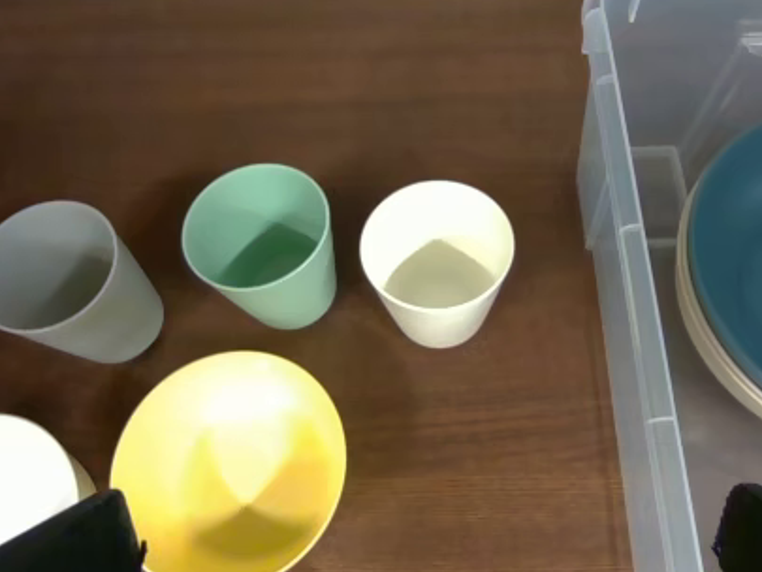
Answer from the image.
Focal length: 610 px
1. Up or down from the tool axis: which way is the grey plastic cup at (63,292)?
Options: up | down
down
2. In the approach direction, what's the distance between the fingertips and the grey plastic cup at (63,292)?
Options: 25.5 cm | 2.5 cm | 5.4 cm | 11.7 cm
25.5 cm
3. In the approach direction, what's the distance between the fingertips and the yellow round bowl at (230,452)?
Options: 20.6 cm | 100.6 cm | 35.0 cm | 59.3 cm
20.6 cm
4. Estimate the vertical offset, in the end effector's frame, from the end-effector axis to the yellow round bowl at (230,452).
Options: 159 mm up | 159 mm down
159 mm down
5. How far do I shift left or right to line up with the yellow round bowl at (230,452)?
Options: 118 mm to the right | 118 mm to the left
118 mm to the left
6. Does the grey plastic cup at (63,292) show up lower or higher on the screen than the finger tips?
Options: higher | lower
higher
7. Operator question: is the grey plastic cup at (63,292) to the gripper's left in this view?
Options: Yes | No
Yes
